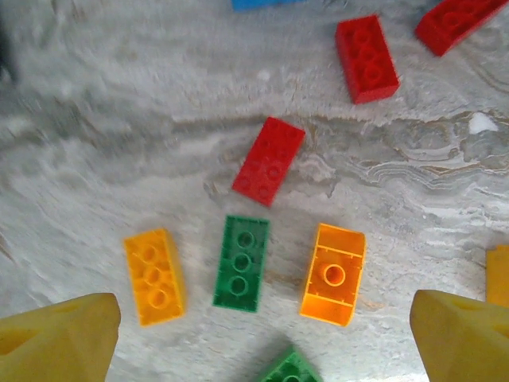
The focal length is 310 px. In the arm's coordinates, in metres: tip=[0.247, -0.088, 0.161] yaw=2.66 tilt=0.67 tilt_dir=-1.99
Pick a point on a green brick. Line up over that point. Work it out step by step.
Green brick: at (246, 234)
Where the gripper would land: (273, 280)
Offset right in the image: about -0.018 m
Offset up in the image: about 0.033 m
Image right, in the arm's axes = (cos(yaw), sin(yaw)) = (cos(2.66), sin(2.66)) = (-0.886, 0.463)
Image up, in the arm's axes = (-sin(yaw), cos(yaw)) = (-0.463, -0.886)
Move = offset right * image right + offset up * image up = -0.018 * (-0.886, 0.463) + 0.033 * (-0.463, -0.886) = (0.001, -0.038) m
Goal = tip + move = (0.247, -0.088) + (0.001, -0.038) = (0.248, -0.126) m
Distance to move = sqrt(0.001^2 + (-0.038)^2) = 0.038 m
Lined up before the move (within 0.02 m)? 0.038 >= 0.02, so no
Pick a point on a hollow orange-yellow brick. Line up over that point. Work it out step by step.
Hollow orange-yellow brick: at (153, 254)
Where the gripper would land: (273, 280)
Offset right in the image: about -0.087 m
Offset up in the image: about 0.019 m
Image right, in the arm's axes = (cos(yaw), sin(yaw)) = (cos(2.66), sin(2.66)) = (-0.886, 0.463)
Image up, in the arm's axes = (-sin(yaw), cos(yaw)) = (-0.463, -0.886)
Move = offset right * image right + offset up * image up = -0.087 * (-0.886, 0.463) + 0.019 * (-0.463, -0.886) = (0.068, -0.057) m
Goal = tip + move = (0.247, -0.088) + (0.068, -0.057) = (0.315, -0.145) m
Distance to move = sqrt(0.068^2 + (-0.057)^2) = 0.089 m
Lined up before the move (within 0.02 m)? 0.089 >= 0.02, so no
